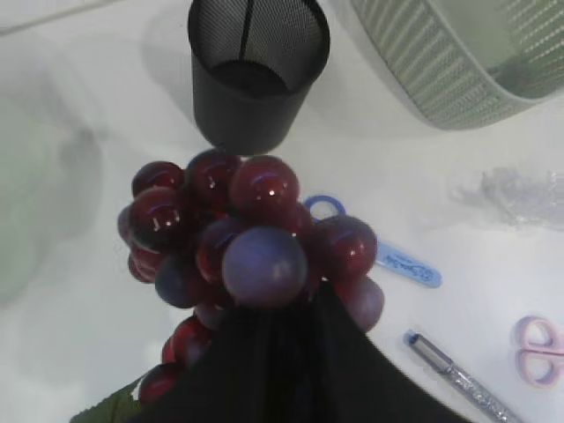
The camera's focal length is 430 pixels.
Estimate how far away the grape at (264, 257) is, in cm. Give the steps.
Real size ≈ 1.9 cm
Opposite edges: (264, 227), (264, 307)
Apparent size = 307 − 227 = 80 px
Depth = focal length × real size ÷ apparent size = 430 × 1.9 ÷ 80 = 10.2 cm
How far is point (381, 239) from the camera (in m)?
0.341
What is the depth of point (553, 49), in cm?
37.9
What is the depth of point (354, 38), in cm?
37.4
